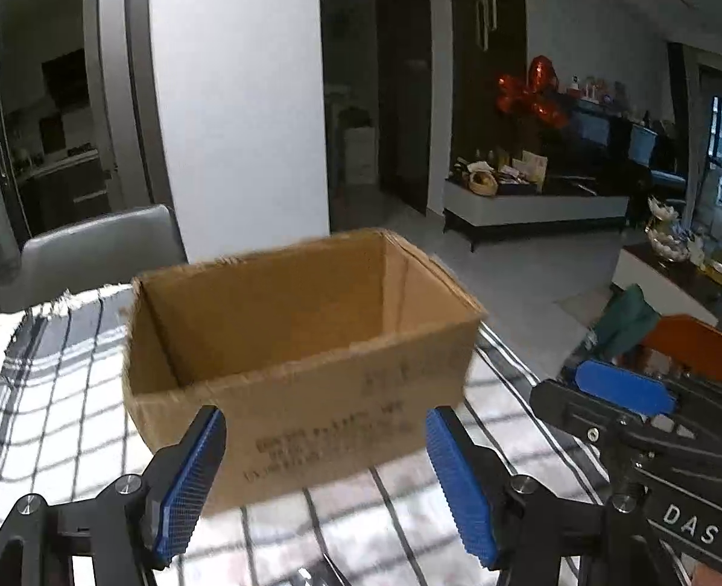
Find which of the spot at pixel (519, 401) and the spot at pixel (600, 248) lies farther from the camera.
(A) the spot at pixel (600, 248)
(B) the spot at pixel (519, 401)
-> (A)
how far away is the spot at pixel (306, 108) from the camera in this shot
(A) 0.645 metres
(B) 1.236 metres
-> (B)
Where along the depth axis is the spot at pixel (330, 258), counting from the camera?
(A) 0.517 metres
(B) 0.220 metres
(C) 0.337 metres
-> (C)
How distant is the spot at pixel (519, 401) from the spot at pixel (330, 258)?
(A) 0.122 metres
(B) 0.249 metres
-> (B)
What's the distance between the spot at pixel (600, 248) and the spot at pixel (260, 281)?
(A) 4.635 metres
(B) 2.063 metres
(C) 3.092 metres
-> (C)
Which is further off, the spot at pixel (38, 238) or the spot at pixel (453, 142)?
(A) the spot at pixel (453, 142)
(B) the spot at pixel (38, 238)
-> (A)
Tell me the distance from the viewpoint to the spot at pixel (260, 281).
(A) 0.318 metres
(B) 0.153 metres
-> (A)
